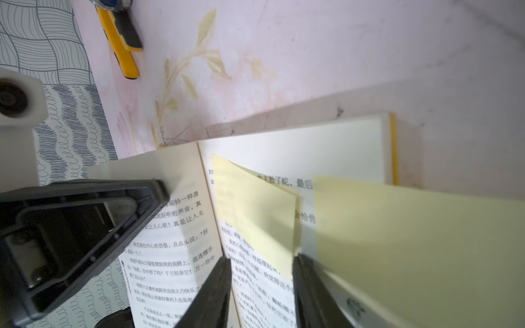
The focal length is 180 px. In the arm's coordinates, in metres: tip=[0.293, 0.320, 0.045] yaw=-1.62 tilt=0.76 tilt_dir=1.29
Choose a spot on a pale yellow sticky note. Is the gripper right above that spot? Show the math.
Pale yellow sticky note: at (256, 206)
Where the gripper would land: (281, 246)
Gap right in the picture ≈ -0.020 m
Gap up in the picture ≈ 0.017 m
Picture right, in the arm's axes = (cos(yaw), sin(yaw)) = (cos(-1.62), sin(-1.62)) = (-0.049, -0.999)
Picture up, in the arm's axes = (-sin(yaw), cos(yaw)) = (0.999, -0.049)
Move = gap right × picture right + gap up × picture up = -0.020 × (-0.049, -0.999) + 0.017 × (0.999, -0.049) = (0.018, 0.019) m
New position = tip + move = (0.293, 0.320) + (0.018, 0.019) = (0.311, 0.339) m
Length of the move = √(0.018² + 0.019²) = 0.026 m
Lined up (within 0.02 m)? 0.026 ≥ 0.02, so no
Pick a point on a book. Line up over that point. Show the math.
Book: at (168, 260)
Where the gripper would land: (281, 246)
Gap right in the picture ≈ -0.078 m
Gap up in the picture ≈ -0.035 m
Picture right, in the arm's axes = (cos(yaw), sin(yaw)) = (cos(-1.62), sin(-1.62)) = (-0.049, -0.999)
Picture up, in the arm's axes = (-sin(yaw), cos(yaw)) = (0.999, -0.049)
Move = gap right × picture right + gap up × picture up = -0.078 × (-0.049, -0.999) + (-0.035) × (0.999, -0.049) = (-0.031, 0.080) m
New position = tip + move = (0.293, 0.320) + (-0.031, 0.080) = (0.262, 0.400) m
Length of the move = √((-0.031)² + 0.080²) = 0.086 m
Lined up before moving (within 0.02 m)? 0.086 ≥ 0.02, so no
